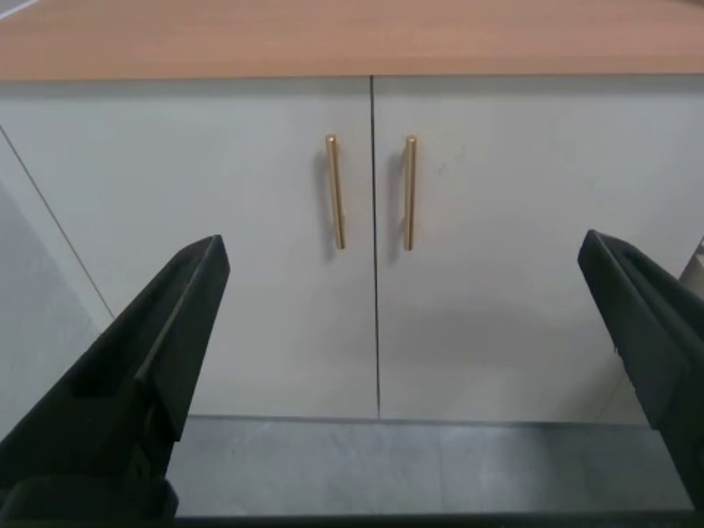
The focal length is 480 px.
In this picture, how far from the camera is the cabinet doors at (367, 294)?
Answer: Around 64.5cm
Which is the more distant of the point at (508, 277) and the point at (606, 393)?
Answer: The point at (606, 393)
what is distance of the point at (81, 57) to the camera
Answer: Around 44.7cm
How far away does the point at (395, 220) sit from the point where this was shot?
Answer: Around 55.7cm
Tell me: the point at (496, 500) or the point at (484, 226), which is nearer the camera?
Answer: The point at (484, 226)
